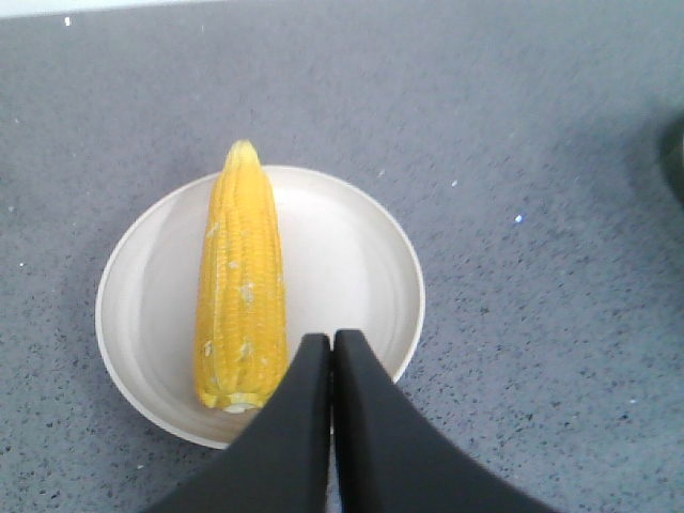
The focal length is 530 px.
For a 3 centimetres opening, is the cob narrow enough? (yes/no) no
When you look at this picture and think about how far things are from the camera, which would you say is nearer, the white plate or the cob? the cob
